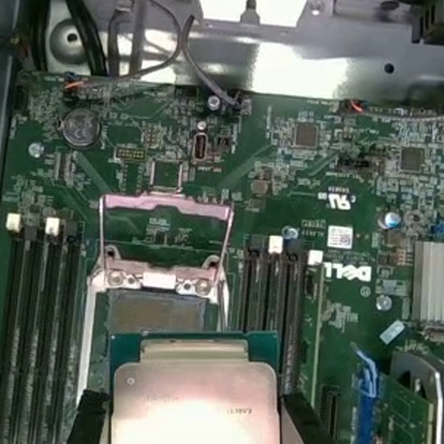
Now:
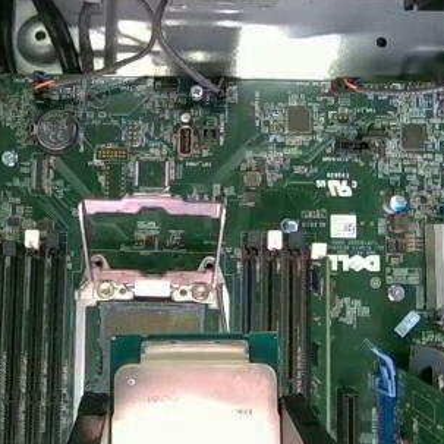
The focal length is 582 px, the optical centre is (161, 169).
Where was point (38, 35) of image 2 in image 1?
[70, 37]
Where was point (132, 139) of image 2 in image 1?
[151, 141]
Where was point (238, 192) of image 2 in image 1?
[244, 198]
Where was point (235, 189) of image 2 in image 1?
[242, 195]
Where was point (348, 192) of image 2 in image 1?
[346, 206]
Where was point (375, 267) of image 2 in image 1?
[367, 277]
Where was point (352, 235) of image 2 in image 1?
[347, 245]
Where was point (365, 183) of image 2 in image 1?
[363, 199]
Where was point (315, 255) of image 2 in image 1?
[312, 262]
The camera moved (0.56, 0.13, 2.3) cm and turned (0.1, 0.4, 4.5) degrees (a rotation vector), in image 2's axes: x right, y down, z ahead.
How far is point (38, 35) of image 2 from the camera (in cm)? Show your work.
Match in image 1: (70, 37)
Lens distortion: small
With the camera's turn undone = (70, 37) rotated by (-0.1, -0.4, -4.5) degrees = (56, 46)
Shift in x = 56 − 38 = 18 px
Pixels from centre = 56 − 161 = -105 px
Depth = (focal length × move right − pixels from centre × move ahead) / shift = (582 × 0.56 − (-105) × 2.3) / 18 = (325.92 − (-241.5)) / 18 = 567.42 / 18 = 31.5 cm
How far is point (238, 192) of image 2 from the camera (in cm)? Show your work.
Match in image 1: (244, 198)
Lens distortion: small
With the camera's turn undone = (244, 198) rotated by (-0.1, -0.4, -4.5) degrees = (242, 193)
Shift in x = 242 − 238 = 4 px, too small to triangulate
Depth by eye ≈ 29.3 cm
